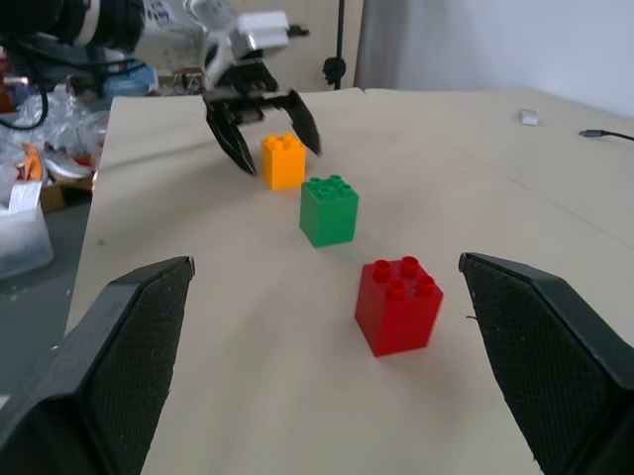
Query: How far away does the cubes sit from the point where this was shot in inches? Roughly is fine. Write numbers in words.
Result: ten inches
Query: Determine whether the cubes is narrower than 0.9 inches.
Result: no
